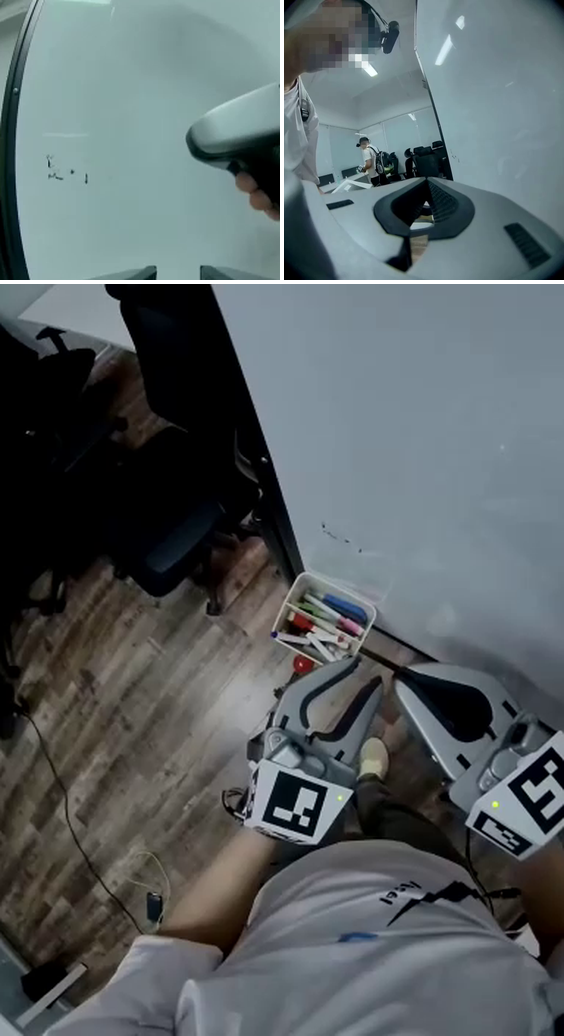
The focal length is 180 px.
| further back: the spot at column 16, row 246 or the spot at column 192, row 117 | the spot at column 192, row 117 |
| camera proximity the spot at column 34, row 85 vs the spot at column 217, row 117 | the spot at column 217, row 117 |
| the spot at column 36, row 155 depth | 18.2 centimeters |
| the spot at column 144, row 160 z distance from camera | 19.3 centimeters |
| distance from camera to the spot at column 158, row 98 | 21.7 centimeters |
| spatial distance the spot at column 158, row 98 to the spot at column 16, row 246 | 22.2 centimeters |
